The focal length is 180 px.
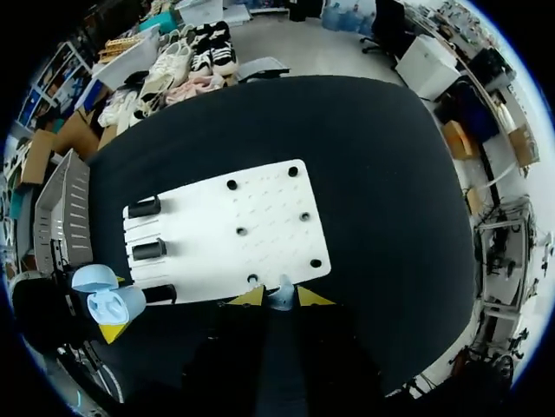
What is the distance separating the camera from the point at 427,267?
0.24m

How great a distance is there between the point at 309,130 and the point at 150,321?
40.1 cm

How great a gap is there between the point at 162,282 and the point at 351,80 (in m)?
0.50

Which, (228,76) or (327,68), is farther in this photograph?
(327,68)

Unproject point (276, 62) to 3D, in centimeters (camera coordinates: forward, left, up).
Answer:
(113.6, 4.4, 131.0)

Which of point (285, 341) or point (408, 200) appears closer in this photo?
point (285, 341)

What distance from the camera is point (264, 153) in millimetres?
249

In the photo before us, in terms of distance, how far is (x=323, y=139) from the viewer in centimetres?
25.7

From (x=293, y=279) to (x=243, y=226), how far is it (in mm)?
92

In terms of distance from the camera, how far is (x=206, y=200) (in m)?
0.23

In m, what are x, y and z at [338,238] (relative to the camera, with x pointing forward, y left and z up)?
(0.238, -0.077, -0.027)

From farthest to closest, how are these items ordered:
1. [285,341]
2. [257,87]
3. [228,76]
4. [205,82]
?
1. [228,76]
2. [205,82]
3. [257,87]
4. [285,341]

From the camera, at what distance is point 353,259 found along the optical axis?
0.24 metres

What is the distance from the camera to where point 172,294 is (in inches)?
7.18

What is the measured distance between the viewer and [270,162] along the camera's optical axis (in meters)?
0.25

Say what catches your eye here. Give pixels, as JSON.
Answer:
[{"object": "small pale blue earbud", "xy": [280, 297]}]

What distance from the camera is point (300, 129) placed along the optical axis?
0.26 m

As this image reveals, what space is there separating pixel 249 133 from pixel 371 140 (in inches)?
7.89
